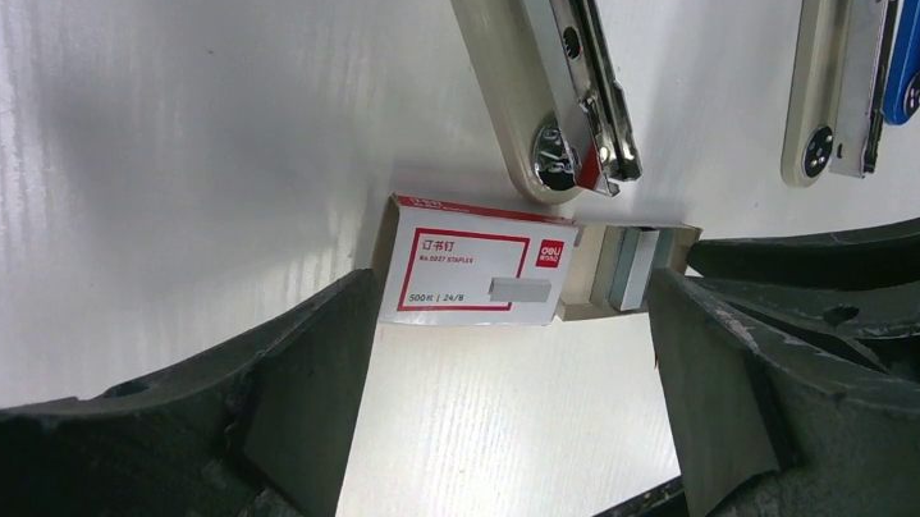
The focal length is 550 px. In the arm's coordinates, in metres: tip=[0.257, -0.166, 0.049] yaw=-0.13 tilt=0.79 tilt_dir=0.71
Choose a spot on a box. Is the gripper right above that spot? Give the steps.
Box: at (471, 264)
Going straight down, the gripper lands at: (460, 247)
Offset right in the image ~ 0.004 m
Offset up in the image ~ -0.007 m
Image right, in the arm's axes = (cos(yaw), sin(yaw)) = (cos(-0.13), sin(-0.13)) = (0.992, -0.130)
Image up, in the arm's axes = (-sin(yaw), cos(yaw)) = (0.130, 0.992)
Move = offset right * image right + offset up * image up = 0.004 * (0.992, -0.130) + (-0.007) * (0.130, 0.992) = (0.003, -0.007) m
Target = tip + move = (0.257, -0.166) + (0.003, -0.007) = (0.260, -0.173) m
Length of the move = sqrt(0.003**2 + (-0.007)**2) = 0.008 m
Lined up (within 0.02 m)? 0.008 < 0.02, so yes
